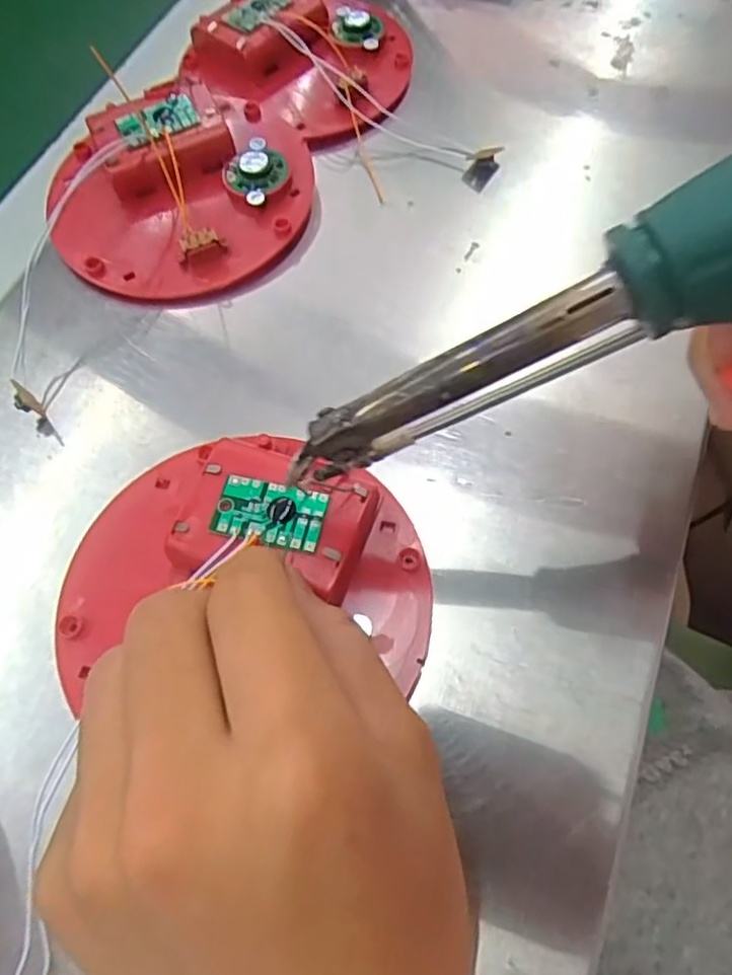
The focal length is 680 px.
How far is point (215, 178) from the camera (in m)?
0.296
